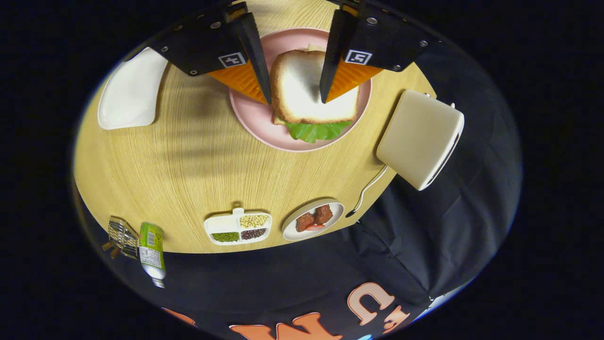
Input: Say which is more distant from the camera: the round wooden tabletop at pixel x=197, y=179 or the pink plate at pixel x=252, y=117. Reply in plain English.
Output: The round wooden tabletop is further away.
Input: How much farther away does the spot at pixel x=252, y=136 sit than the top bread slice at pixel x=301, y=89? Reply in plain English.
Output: 9.1 centimetres behind.
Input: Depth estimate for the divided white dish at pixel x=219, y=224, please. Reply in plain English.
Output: Approximately 29.0 centimetres.
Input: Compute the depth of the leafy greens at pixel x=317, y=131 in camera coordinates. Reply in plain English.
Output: About 23.4 centimetres.
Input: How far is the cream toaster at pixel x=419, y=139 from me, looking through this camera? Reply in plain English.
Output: Somewhere near 24.4 centimetres.
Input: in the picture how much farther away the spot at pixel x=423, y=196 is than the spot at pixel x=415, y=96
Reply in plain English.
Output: It's 47.1 centimetres deeper.
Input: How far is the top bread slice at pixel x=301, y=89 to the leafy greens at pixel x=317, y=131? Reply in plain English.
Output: Close to 10.9 centimetres.
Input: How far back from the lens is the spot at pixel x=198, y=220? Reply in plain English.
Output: The spot at pixel x=198, y=220 sits about 27.3 centimetres away.
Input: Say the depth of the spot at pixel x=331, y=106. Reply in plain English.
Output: Roughly 15.1 centimetres.
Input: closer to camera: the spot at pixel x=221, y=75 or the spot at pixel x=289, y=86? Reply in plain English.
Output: The spot at pixel x=221, y=75 is nearer the lens.
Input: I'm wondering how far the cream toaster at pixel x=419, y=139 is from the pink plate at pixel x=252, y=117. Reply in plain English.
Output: ~31.7 centimetres
